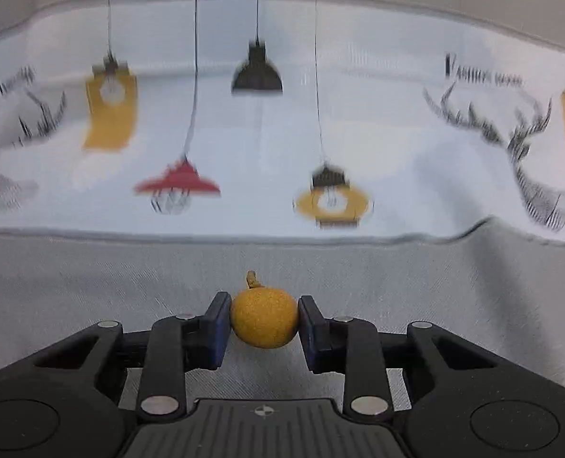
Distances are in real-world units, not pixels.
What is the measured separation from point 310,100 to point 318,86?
0.071 ft

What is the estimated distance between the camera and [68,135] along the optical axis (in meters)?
0.35

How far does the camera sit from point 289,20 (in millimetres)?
352

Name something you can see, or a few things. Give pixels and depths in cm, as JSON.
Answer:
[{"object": "white printed sheet", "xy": [388, 138], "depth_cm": 35.4}, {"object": "grey cloth", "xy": [435, 281], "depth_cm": 22.0}]

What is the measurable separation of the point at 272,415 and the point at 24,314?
21.2 centimetres

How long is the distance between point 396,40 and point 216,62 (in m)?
0.21

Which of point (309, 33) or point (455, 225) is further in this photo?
point (309, 33)

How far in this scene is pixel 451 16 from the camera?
354mm

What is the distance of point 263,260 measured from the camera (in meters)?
0.24

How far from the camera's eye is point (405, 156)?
33.7 cm

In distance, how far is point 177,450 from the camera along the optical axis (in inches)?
1.82

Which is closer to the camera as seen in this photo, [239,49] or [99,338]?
[99,338]

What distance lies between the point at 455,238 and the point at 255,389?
0.601 ft

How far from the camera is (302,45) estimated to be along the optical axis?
0.37 m

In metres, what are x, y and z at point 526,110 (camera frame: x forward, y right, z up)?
(0.364, 0.318, 0.150)

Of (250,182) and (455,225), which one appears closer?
(455,225)

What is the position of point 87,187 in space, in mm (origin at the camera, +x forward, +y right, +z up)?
(296, -181, 38)

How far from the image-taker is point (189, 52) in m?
0.35
